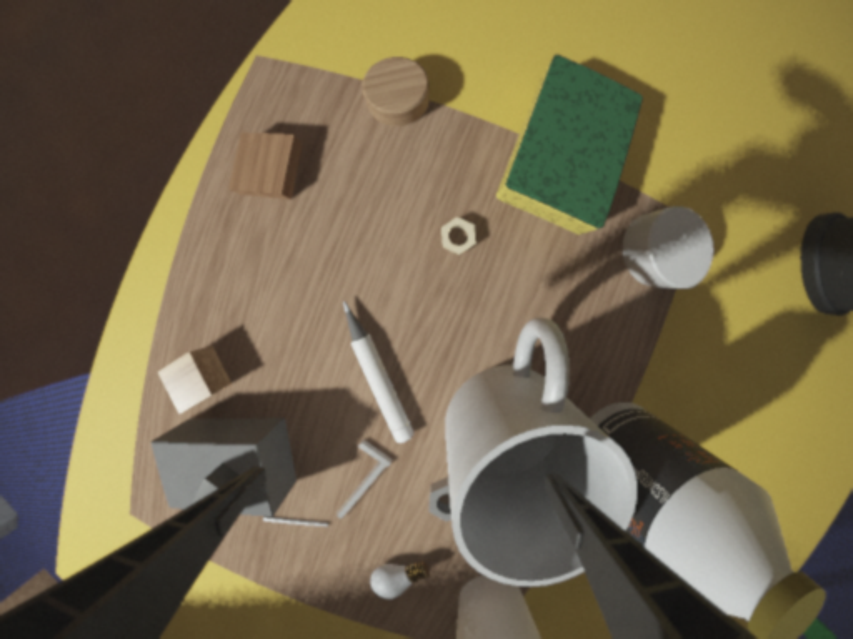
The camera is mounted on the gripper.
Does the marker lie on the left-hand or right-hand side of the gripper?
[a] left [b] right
[a] left
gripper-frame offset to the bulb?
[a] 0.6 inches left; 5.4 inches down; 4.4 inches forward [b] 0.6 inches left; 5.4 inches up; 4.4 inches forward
[a] 0.6 inches left; 5.4 inches down; 4.4 inches forward
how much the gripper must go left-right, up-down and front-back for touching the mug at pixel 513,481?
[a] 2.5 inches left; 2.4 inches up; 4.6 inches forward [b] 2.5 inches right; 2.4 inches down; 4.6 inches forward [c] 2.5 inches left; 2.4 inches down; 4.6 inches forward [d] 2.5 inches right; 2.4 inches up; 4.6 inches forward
[b] 2.5 inches right; 2.4 inches down; 4.6 inches forward
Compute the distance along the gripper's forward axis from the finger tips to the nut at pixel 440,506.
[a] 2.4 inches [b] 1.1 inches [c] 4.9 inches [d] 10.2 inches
[c] 4.9 inches
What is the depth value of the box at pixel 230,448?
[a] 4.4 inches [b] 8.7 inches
[b] 8.7 inches
